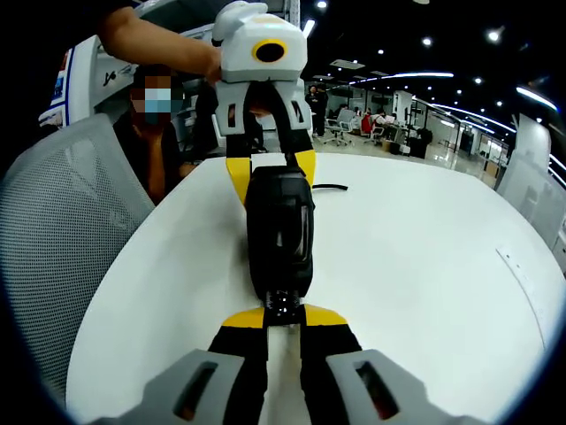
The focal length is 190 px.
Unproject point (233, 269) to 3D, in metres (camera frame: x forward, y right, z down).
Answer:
(0.163, -0.050, 0.047)

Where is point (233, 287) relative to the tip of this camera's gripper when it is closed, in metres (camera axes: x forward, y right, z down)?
(0.021, -0.049, -0.004)

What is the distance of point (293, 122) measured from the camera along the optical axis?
0.16 metres

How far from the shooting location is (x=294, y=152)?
164 millimetres

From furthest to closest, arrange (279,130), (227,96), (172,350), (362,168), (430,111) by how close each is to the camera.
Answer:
(430,111), (362,168), (279,130), (227,96), (172,350)

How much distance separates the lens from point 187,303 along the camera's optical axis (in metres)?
0.13

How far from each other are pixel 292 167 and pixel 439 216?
10.97 inches

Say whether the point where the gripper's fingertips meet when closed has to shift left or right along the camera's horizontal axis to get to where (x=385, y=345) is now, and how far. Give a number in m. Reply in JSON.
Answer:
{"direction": "right", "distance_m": 0.067}

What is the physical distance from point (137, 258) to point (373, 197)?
35.1 centimetres

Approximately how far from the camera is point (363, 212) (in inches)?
9.71

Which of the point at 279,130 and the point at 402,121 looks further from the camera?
the point at 402,121

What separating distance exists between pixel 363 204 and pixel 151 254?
294 mm

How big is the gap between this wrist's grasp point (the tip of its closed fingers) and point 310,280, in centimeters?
2.2

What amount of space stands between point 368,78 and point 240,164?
6.25 metres

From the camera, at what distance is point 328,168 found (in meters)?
0.40

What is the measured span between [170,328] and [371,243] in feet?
0.69

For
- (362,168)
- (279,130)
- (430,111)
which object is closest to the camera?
(279,130)

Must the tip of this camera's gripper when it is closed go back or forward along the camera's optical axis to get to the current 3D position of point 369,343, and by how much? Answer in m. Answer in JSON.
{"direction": "back", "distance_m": 0.024}

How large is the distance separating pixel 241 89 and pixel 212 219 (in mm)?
161

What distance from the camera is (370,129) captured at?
4.06 meters

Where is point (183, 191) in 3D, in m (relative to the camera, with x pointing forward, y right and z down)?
(0.304, -0.189, -0.049)

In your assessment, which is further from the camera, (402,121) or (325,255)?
(402,121)

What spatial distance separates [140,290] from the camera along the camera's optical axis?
129 mm

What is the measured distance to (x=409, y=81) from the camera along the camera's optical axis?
135.42 inches

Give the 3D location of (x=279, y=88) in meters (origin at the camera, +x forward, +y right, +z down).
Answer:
(0.149, -0.007, -0.126)

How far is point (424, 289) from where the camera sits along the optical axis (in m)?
0.13

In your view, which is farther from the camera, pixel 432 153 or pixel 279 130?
pixel 432 153
